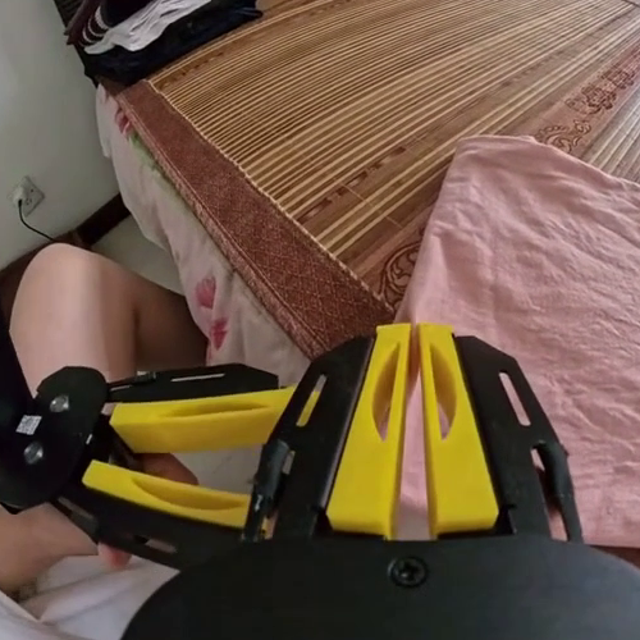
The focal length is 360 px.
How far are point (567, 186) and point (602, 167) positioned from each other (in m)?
0.11

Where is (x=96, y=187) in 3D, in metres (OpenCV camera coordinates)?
(-1.021, -0.540, 1.408)

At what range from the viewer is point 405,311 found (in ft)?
0.95

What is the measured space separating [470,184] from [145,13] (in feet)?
2.72

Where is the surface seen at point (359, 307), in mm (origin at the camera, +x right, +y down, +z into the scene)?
(35, -11, 324)

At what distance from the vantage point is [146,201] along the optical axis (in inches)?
22.68

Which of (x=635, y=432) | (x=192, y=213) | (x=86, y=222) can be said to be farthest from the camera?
(x=86, y=222)

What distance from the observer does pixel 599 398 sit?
0.22 meters

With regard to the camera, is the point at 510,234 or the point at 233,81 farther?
the point at 233,81

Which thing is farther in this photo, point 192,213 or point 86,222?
point 86,222

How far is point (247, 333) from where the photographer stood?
374 millimetres

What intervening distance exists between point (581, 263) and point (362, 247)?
0.21m

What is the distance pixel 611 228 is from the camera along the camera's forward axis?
267mm

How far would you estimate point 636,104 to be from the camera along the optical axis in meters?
0.36

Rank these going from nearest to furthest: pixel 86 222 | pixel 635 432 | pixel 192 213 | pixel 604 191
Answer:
1. pixel 635 432
2. pixel 604 191
3. pixel 192 213
4. pixel 86 222

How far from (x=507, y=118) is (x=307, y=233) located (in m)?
0.32

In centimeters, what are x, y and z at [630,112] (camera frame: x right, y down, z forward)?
(46.9, -32.4, 35.7)

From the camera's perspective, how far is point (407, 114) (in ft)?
1.43

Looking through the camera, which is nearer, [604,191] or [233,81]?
[604,191]

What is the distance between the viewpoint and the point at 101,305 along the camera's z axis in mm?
483

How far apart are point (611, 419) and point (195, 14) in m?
1.05

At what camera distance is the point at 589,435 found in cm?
21.6

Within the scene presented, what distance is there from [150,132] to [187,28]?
0.38 meters
